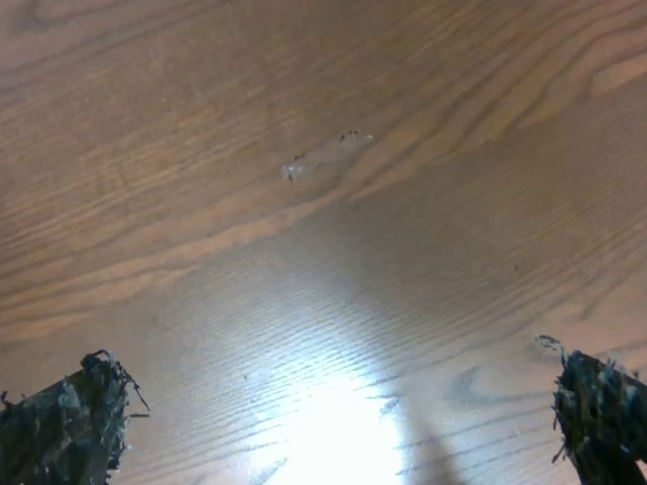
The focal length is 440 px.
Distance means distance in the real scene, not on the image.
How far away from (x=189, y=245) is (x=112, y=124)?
4.74 inches

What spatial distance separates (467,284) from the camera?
382mm

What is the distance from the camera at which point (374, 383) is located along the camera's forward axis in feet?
1.292

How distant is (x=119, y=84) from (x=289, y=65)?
143 millimetres

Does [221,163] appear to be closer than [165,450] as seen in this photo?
Yes

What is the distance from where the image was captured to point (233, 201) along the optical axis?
1.235ft

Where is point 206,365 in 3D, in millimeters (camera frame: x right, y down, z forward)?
(-104, 111, 394)

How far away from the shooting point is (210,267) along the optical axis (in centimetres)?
38.4

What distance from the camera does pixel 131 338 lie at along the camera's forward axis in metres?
0.392

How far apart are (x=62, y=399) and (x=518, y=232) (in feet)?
1.212

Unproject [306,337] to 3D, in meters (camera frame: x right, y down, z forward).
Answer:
(-0.015, 0.084, 0.390)

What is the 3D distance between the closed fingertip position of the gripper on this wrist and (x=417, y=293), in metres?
0.300

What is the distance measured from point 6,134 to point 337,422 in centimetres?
38.3

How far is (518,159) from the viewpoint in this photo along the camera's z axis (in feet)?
1.208

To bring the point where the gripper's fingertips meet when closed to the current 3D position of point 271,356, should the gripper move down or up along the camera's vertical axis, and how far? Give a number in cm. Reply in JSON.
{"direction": "down", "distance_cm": 6.7}

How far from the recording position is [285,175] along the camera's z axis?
0.373m

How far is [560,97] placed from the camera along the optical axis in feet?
1.186

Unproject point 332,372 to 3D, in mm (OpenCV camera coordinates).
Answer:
(8, 117, 393)

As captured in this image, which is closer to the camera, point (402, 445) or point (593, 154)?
point (593, 154)

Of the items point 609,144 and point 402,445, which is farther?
point 402,445

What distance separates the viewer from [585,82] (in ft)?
1.180

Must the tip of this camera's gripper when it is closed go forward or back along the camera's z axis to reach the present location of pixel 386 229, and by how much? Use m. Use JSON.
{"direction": "forward", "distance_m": 0.282}

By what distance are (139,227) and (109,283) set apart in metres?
0.058

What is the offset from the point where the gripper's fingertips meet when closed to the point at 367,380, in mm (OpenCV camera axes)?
(38, 90, 299)

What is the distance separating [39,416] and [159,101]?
34.3cm
